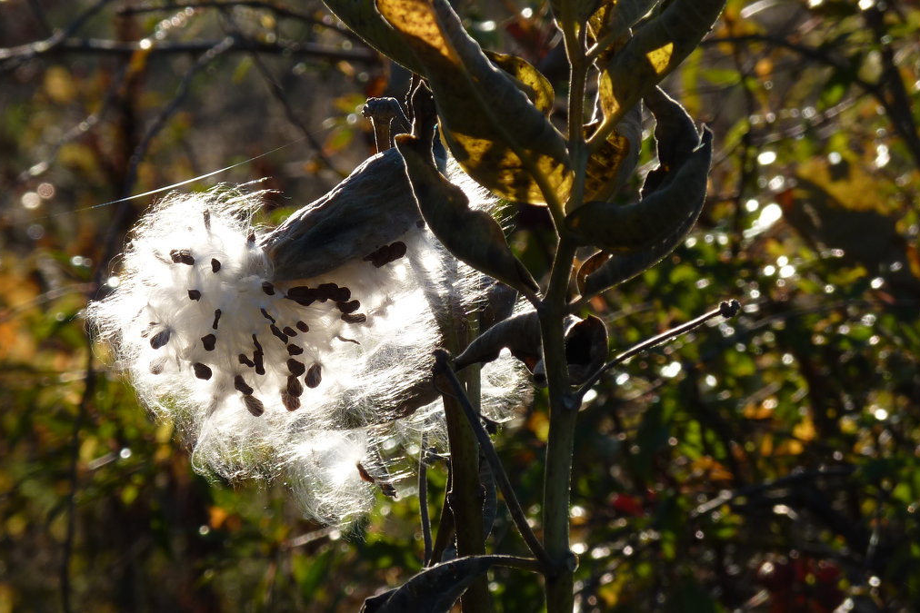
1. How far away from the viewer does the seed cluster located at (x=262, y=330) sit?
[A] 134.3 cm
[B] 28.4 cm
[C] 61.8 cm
C
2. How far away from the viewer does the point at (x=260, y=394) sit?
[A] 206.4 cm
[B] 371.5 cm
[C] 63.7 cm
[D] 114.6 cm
C
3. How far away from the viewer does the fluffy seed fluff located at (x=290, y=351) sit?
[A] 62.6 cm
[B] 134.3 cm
A
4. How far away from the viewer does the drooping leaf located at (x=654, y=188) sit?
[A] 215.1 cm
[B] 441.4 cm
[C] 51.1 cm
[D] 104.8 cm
C
